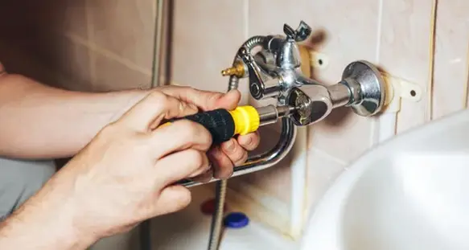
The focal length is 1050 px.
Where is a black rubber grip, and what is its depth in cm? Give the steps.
Position in the image: (215, 124)
Edge pixels: (178, 119), (233, 132)
Size in the image = sqrt((233 - 178)**2 + (132 - 119)**2) = 57 px
Physical size ~ 5.5 cm
Distance = focal length * physical size / size in the image = 1050 * 5.5 / 57 = 101.3 cm
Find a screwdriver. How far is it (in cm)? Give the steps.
Position in the image: (236, 120)
Edge pixels: (160, 126), (294, 108)
Size in the image = sqrt((294 - 160)**2 + (126 - 108)**2) = 135 px
Physical size ~ 13.2 cm
Distance = focal length * physical size / size in the image = 1050 * 13.2 / 135 = 102.7 cm
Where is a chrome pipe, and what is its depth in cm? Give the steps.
Position in the image: (262, 157)
Edge pixels: (184, 186), (295, 136)
Size in the image = sqrt((295 - 184)**2 + (186 - 136)**2) = 122 px
Physical size ~ 13.9 cm
Distance = focal length * physical size / size in the image = 1050 * 13.9 / 122 = 119.6 cm
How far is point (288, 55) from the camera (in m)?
1.18
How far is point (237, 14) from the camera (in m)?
1.39
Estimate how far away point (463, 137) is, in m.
1.02
